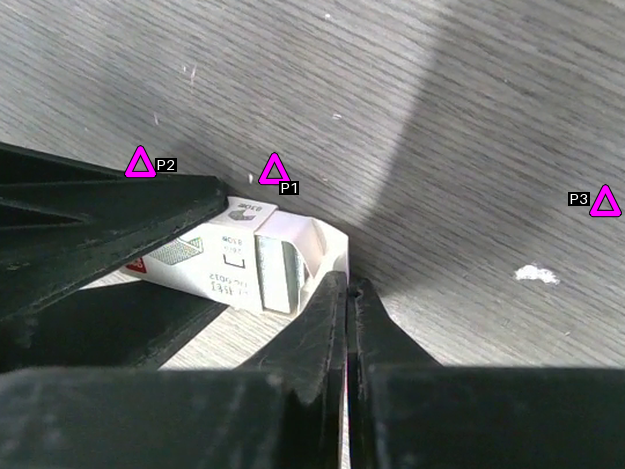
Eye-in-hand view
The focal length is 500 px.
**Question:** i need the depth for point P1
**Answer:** The depth is 14.3 centimetres.

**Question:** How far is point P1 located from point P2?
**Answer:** Roughly 5.2 centimetres.

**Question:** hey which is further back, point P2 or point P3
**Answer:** That would be point P2.

